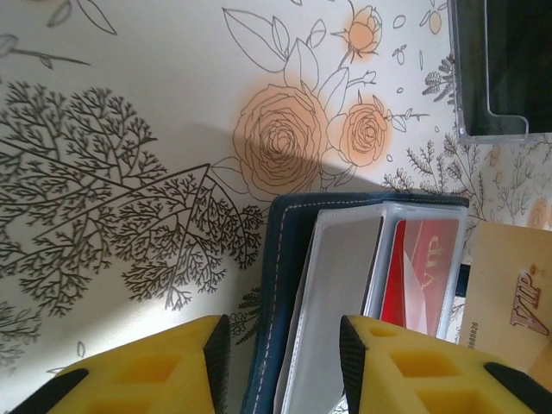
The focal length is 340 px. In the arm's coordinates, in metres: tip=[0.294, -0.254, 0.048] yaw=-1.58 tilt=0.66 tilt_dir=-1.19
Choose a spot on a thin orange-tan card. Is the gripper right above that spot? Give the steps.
Thin orange-tan card: pixel (509, 293)
Where the gripper would land: (231, 289)
Offset right in the image ~ 0.133 m
Offset up in the image ~ -0.028 m
Image right, in the arm's axes = (cos(yaw), sin(yaw)) = (cos(-1.58), sin(-1.58)) = (-0.009, -1.000)
Image up, in the arm's axes = (-sin(yaw), cos(yaw)) = (1.000, -0.009)
Move = offset right * image right + offset up * image up = 0.133 * (-0.009, -1.000) + (-0.028) * (1.000, -0.009) = (-0.029, -0.133) m
New position = tip + move = (0.294, -0.254) + (-0.029, -0.133) = (0.265, -0.387) m
Distance to move = sqrt((-0.029)**2 + (-0.133)**2) = 0.136 m
Lined up (within 0.02 m)? 0.136 >= 0.02, so no
